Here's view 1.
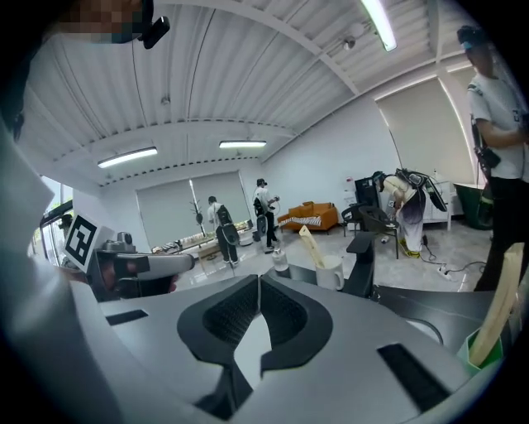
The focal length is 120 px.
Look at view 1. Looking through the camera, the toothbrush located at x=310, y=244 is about 0.35 meters away.
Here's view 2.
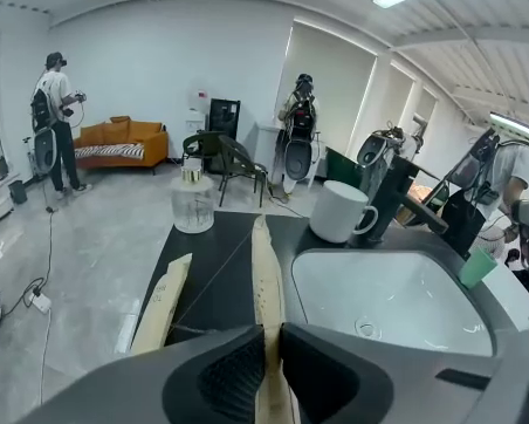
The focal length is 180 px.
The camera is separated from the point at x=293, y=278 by 0.23 meters.
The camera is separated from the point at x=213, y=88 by 2.30 meters.
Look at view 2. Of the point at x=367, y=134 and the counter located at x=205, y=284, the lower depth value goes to the counter located at x=205, y=284.
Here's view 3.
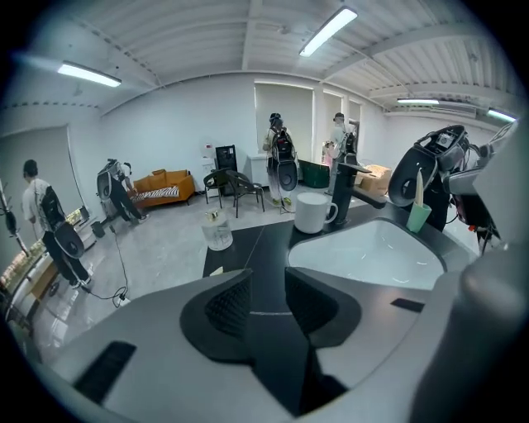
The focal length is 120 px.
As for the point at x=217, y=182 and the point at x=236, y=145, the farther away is the point at x=236, y=145.
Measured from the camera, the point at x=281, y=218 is 1.79 meters away.
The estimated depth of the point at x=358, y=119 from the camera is 2.93 meters.
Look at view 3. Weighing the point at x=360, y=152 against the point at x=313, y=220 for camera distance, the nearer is the point at x=313, y=220.
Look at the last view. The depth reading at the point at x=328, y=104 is 2.59 meters.
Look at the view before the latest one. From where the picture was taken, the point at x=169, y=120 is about 2.39 meters away.
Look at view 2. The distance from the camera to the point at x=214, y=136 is 1.92 meters.
